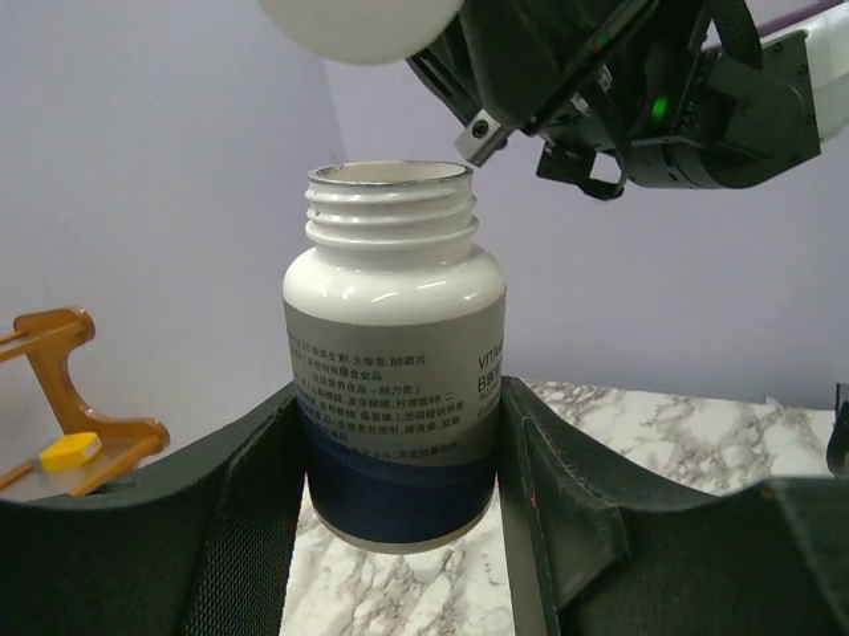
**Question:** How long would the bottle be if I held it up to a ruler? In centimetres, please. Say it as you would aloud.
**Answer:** nine centimetres

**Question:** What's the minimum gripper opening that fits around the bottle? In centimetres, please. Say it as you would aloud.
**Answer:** five centimetres

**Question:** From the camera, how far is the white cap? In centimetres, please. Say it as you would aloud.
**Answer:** nine centimetres

